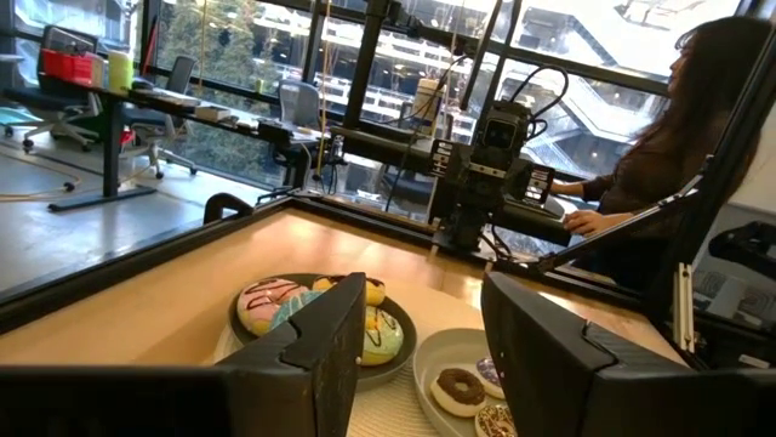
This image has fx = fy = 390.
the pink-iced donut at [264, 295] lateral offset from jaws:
142 mm to the left
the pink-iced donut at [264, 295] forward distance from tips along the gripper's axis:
259 mm
